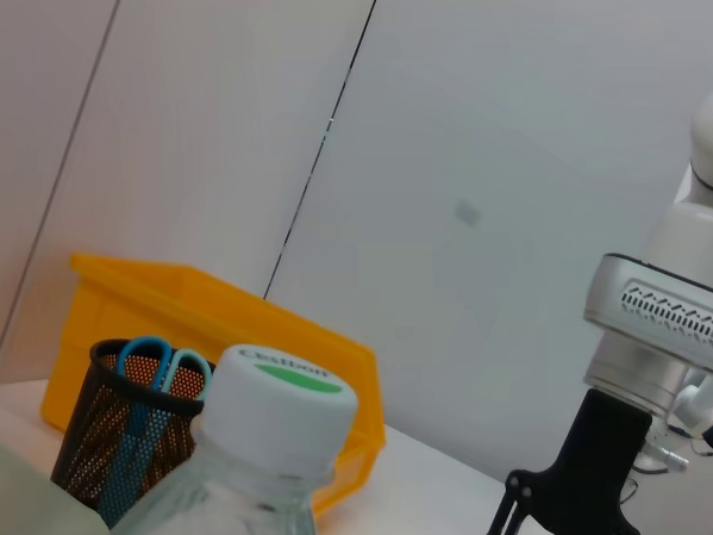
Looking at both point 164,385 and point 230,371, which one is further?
point 164,385

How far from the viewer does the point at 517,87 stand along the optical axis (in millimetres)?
837

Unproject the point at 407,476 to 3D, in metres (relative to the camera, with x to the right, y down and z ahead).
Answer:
(0.048, 0.196, 0.683)

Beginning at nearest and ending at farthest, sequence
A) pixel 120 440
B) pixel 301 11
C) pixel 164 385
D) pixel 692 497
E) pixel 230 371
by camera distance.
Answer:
pixel 230 371 < pixel 120 440 < pixel 164 385 < pixel 301 11 < pixel 692 497

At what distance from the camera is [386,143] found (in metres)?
0.877

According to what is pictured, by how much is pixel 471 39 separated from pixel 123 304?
0.556 m

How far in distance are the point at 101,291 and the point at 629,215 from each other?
1.866ft

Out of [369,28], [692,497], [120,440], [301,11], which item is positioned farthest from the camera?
[692,497]

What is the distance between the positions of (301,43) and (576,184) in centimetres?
33.9

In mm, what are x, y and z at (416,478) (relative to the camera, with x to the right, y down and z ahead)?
(56, 199, 684)

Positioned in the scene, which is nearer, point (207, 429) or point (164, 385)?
point (207, 429)

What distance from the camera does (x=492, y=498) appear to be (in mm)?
712

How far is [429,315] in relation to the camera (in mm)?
856

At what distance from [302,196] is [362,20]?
222 mm

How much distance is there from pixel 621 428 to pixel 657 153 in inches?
16.49

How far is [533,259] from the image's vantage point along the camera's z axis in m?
0.825

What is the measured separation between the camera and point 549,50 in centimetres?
82.8

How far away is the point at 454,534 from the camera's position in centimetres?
58.8

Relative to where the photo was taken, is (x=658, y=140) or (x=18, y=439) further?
(x=658, y=140)

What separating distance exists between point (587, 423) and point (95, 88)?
0.420 meters

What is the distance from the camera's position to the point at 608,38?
81.2 centimetres

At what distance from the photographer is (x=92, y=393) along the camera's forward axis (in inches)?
13.98

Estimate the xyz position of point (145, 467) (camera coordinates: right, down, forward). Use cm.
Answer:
(-10.2, 9.7, 35.3)
